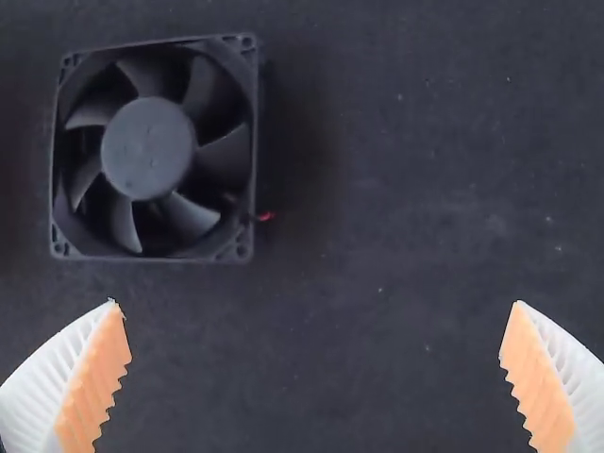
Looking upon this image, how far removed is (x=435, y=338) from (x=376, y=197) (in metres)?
0.072

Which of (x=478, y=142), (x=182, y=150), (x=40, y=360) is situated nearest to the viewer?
(x=40, y=360)

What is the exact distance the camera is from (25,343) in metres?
0.244

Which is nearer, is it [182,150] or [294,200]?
[182,150]

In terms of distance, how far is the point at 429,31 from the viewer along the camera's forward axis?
8.89 inches

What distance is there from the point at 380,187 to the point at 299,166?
0.123 ft

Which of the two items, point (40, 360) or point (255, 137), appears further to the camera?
point (255, 137)

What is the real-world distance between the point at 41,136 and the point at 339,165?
0.507ft

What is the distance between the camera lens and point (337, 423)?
242mm

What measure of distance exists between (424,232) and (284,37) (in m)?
0.112

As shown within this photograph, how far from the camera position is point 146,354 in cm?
24.2

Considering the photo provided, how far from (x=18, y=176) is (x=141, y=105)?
96 mm

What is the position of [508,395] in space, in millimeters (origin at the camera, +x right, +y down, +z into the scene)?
(103, 82, 239)

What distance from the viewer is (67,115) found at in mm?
204

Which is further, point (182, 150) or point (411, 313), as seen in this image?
point (411, 313)

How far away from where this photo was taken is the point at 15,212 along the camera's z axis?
237 millimetres

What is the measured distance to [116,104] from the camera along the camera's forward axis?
0.682 ft

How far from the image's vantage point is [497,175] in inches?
9.06

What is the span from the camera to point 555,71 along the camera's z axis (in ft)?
0.736

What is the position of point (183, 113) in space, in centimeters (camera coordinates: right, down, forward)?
(-5.1, -5.0, 20.1)

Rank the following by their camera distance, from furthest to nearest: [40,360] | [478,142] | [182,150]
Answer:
[478,142] → [182,150] → [40,360]

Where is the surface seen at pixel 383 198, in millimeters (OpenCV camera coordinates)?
(33, -18, 233)

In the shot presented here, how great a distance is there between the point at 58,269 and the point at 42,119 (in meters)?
0.080
